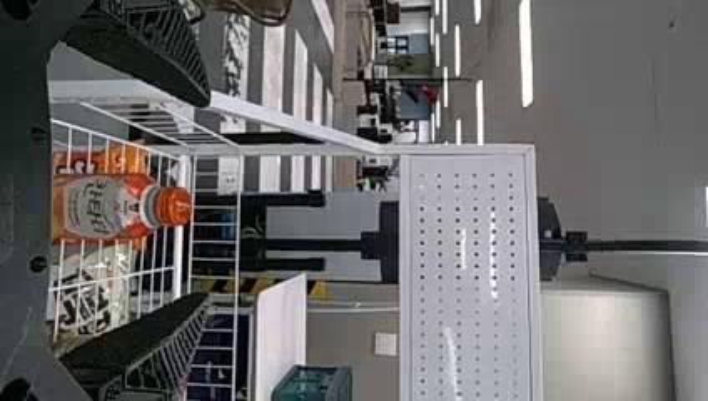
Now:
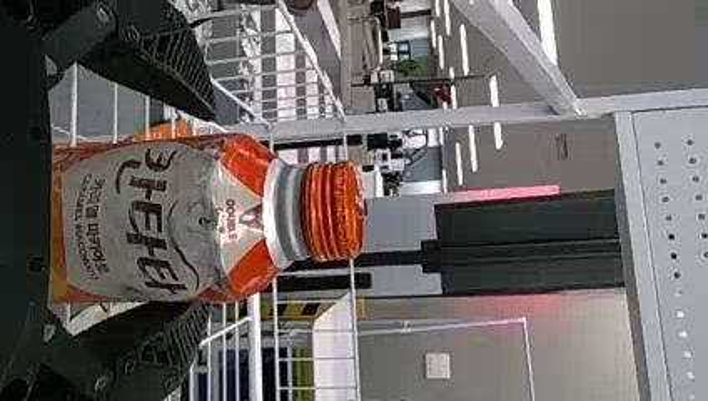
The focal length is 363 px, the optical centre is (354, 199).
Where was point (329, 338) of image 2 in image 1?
[275, 307]
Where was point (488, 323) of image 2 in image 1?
hidden
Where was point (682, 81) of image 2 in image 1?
[625, 104]
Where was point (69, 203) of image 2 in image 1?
[66, 197]
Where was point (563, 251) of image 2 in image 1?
hidden
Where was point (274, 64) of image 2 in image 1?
[261, 58]
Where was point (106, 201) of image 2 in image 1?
[80, 198]
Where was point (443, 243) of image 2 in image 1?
[380, 234]
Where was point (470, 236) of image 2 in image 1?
hidden
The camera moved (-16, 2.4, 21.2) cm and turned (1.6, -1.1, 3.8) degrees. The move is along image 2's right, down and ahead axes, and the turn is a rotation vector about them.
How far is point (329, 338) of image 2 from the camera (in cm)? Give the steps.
Match in image 1: (275, 307)
Lens distortion: small
Corrected for the turn = (275, 307) rotated by (-1.6, 1.1, -3.8) degrees = (289, 323)
Disparity in x = 289 - 329 = -40 px
Pixels from centre = 289 - 354 = -65 px
Depth = (focal length * move right - pixels from centre * move ahead) / disparity = (363 * (-16) - (-65) * 21.2) / (-40) = (-5808 - (-1378)) / (-40) = -4430 / (-40) = 110.8 cm
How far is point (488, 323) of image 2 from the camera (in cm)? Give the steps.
Match in image 1: hidden, so can't triangulate
Depth by eye: about 182.4 cm
